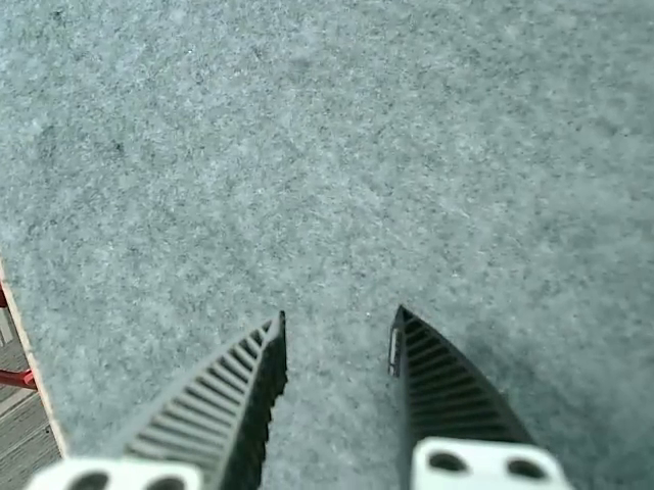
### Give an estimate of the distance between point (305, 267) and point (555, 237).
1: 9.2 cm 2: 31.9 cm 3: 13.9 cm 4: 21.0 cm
1

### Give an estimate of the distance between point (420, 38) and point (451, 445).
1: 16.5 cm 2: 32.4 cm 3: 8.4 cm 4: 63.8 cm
1

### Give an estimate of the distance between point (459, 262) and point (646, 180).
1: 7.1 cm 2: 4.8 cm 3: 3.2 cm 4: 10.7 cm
1

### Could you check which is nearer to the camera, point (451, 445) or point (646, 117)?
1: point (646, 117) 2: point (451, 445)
2

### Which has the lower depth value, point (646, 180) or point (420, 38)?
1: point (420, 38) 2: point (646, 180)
2

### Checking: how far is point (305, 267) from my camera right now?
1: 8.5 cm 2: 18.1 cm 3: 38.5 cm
2

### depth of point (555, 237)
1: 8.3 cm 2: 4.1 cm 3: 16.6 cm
3

